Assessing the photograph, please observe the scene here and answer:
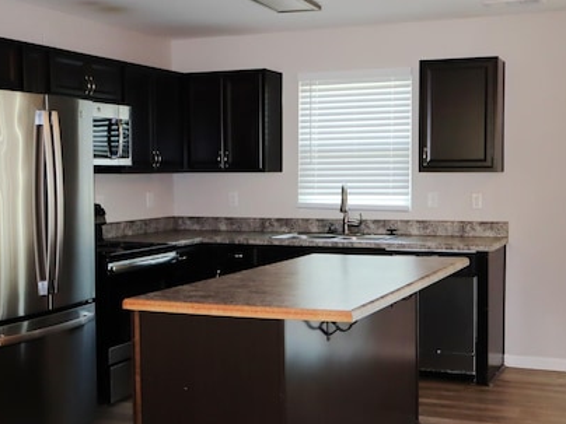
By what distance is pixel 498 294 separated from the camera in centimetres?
555

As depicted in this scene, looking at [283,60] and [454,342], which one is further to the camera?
[283,60]

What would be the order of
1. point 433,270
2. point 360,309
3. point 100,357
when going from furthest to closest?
1. point 100,357
2. point 433,270
3. point 360,309

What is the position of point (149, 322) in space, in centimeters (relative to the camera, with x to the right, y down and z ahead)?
(-49, 41, 307)

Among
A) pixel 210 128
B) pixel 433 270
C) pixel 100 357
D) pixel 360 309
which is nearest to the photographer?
pixel 360 309

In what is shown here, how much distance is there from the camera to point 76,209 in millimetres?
4298

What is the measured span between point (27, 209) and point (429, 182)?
9.91ft

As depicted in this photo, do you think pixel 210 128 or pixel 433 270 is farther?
pixel 210 128

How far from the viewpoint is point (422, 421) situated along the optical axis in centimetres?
453

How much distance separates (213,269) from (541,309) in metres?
2.29

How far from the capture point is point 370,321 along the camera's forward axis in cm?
374

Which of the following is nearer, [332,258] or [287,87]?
[332,258]

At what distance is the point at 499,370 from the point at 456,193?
4.14 ft

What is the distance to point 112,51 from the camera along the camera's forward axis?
6.03 metres

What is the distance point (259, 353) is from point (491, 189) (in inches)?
131

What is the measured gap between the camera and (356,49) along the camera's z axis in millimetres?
6138

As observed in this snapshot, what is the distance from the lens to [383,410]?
3.90m

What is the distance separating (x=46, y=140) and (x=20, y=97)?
242 millimetres

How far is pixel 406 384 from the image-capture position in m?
4.28

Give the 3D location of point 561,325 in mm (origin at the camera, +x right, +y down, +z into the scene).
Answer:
(1899, 775, 5633)

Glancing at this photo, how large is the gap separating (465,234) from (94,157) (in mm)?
2607

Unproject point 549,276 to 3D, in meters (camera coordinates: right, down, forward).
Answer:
(1.83, 0.44, 5.66)

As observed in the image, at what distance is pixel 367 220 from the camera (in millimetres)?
6176
